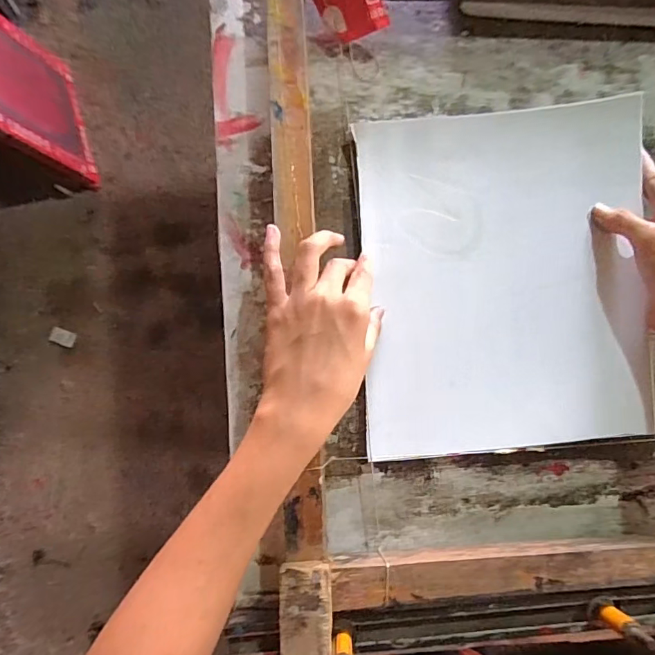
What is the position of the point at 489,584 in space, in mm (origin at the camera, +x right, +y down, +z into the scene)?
(113, 178, 295)

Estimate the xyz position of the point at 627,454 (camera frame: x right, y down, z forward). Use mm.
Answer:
(256, 108, 364)

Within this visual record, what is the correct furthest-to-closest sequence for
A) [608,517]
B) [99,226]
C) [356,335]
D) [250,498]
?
[99,226] > [608,517] > [356,335] > [250,498]

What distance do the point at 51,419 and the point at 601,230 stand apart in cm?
129.3

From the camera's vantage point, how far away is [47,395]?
1.263 metres

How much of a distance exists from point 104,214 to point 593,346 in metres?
1.358

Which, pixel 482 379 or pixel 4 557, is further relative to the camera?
pixel 4 557

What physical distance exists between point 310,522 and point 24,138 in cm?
115.9

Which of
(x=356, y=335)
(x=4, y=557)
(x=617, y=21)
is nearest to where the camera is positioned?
(x=356, y=335)

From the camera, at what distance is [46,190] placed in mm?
1390

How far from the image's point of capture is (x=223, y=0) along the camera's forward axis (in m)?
0.460

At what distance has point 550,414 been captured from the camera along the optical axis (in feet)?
1.176

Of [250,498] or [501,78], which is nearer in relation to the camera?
[250,498]

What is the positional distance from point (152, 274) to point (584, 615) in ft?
3.889

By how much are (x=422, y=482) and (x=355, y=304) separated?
0.517 feet

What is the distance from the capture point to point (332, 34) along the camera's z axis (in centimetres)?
44.2

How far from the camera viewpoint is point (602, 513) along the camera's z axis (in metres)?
0.348

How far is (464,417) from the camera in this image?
36.5 centimetres

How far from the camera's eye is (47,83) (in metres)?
1.350

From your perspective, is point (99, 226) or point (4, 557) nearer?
point (4, 557)

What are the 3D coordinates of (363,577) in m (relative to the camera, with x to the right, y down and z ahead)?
(0.025, 0.171, 0.300)

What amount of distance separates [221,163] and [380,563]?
33.8cm

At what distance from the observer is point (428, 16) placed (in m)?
0.456
